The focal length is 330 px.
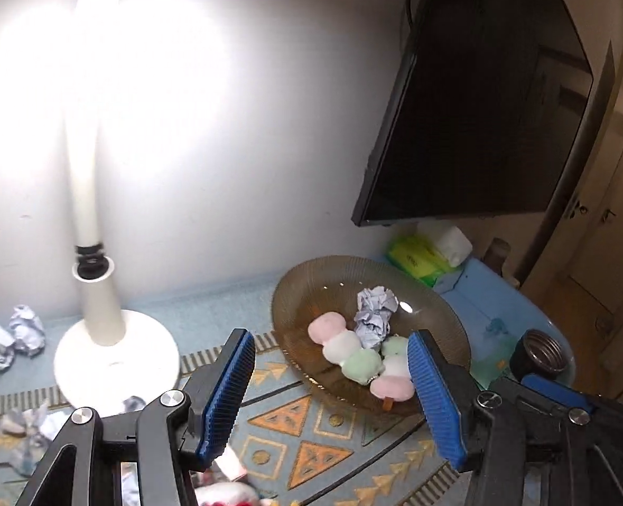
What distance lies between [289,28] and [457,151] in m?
0.28

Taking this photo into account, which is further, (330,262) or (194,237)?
(330,262)

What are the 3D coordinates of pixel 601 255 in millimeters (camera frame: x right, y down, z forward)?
(3034, 29, 2402)

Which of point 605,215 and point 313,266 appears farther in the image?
point 605,215

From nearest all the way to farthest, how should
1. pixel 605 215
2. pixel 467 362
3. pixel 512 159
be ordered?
1. pixel 467 362
2. pixel 512 159
3. pixel 605 215

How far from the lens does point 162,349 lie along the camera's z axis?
1.109ft

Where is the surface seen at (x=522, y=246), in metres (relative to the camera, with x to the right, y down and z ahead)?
(1.041, -0.032, 1.360)

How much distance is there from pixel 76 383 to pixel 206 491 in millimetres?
193

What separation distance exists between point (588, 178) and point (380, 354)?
1610 millimetres

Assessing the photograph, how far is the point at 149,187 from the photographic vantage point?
0.33 m

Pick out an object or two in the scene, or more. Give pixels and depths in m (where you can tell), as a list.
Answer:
- brown glass plate (443, 321)
- patterned mat (322, 459): 0.291 m

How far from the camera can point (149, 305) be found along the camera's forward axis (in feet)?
1.31

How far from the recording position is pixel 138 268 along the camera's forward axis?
37.2 centimetres

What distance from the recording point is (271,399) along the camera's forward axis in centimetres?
34.2

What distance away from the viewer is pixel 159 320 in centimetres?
38.8

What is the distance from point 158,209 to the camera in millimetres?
349

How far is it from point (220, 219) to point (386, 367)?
0.934 ft

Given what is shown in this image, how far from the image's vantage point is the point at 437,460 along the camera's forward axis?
30.5 cm
